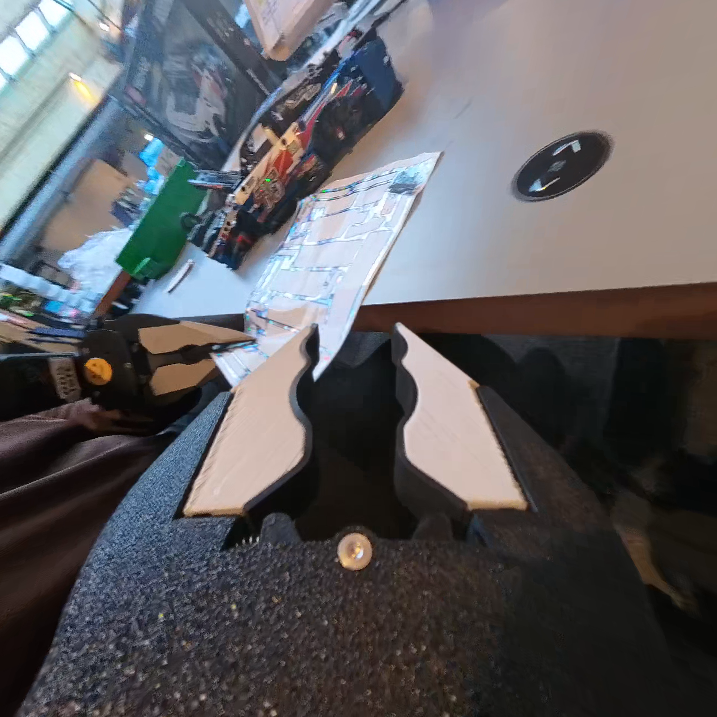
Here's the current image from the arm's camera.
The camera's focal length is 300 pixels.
the surface at 513,465 z distance from camera:
0.071m
3D dist the surface at 256,278 to the surface at 684,173:
0.303m
depth separation the surface at 618,267 to the surface at 331,81:
0.168m
the surface at 684,173 z distance from camera:
0.094m
depth reading for the surface at 339,380:
0.262m
further back: the surface at 256,278 or the surface at 50,117:
The surface at 50,117
range the surface at 513,465 to the surface at 50,117:
7.580m
the surface at 339,380 distance from the surface at 618,267:
0.200m
